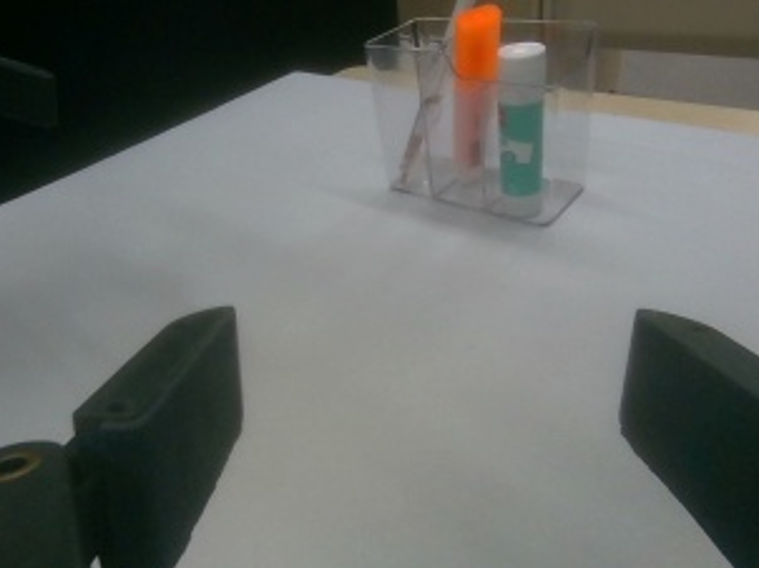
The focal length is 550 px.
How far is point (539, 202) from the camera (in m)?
0.328
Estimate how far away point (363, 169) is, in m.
0.430
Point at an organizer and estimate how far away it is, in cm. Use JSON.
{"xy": [423, 94], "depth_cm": 33.1}
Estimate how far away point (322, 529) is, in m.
0.202
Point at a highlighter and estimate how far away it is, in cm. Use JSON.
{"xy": [473, 119], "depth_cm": 31.8}
